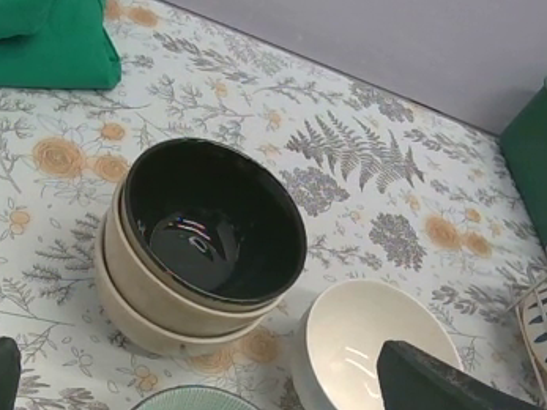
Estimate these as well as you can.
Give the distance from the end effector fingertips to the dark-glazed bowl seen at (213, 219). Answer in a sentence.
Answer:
Distance from the claw tips to the dark-glazed bowl seen at (213, 219) is estimated at 24.8 cm.
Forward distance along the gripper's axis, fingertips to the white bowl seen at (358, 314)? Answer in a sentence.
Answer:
Counting only the direction the gripper points, the white bowl seen at (358, 314) is ahead of the jaw tips by 17.4 cm.
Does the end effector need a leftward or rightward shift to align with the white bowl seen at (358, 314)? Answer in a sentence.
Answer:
To reach the white bowl seen at (358, 314), the hand has to go right.
